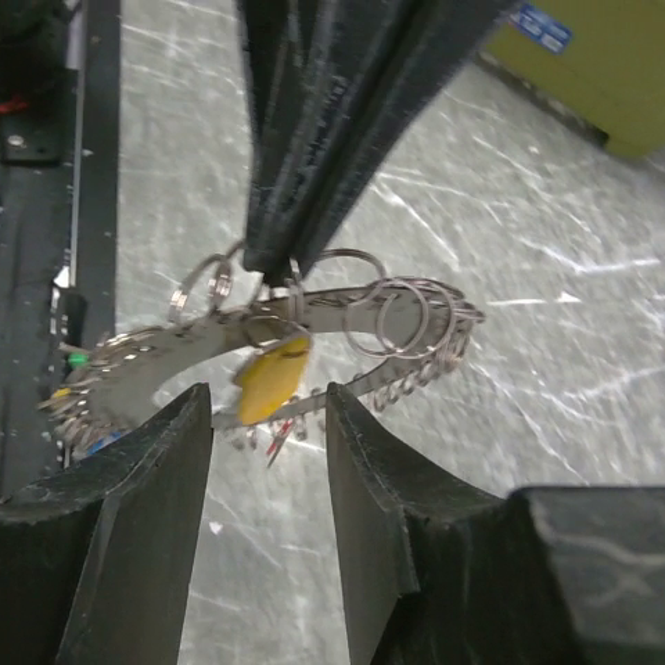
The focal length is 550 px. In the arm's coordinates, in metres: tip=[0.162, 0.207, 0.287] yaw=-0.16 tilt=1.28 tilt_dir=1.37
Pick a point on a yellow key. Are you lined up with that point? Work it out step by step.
Yellow key: pixel (268, 381)
Spot straight below the gripper: (259, 415)
Offset right in the picture ≈ 0.002 m
Offset up in the picture ≈ 0.007 m
Picture right, in the arm's axes = (cos(yaw), sin(yaw)) = (cos(-0.16), sin(-0.16)) = (0.987, -0.159)
Picture up, in the arm's axes = (-sin(yaw), cos(yaw)) = (0.159, 0.987)
Move = offset right × picture right + offset up × picture up = 0.002 × (0.987, -0.159) + 0.007 × (0.159, 0.987) = (0.003, 0.007) m
New position = tip + move = (0.162, 0.207) + (0.003, 0.007) = (0.165, 0.214) m
Distance to move = √(0.003² + 0.007²) = 0.008 m
Lined up (within 0.02 m)? 0.008 < 0.02, so yes
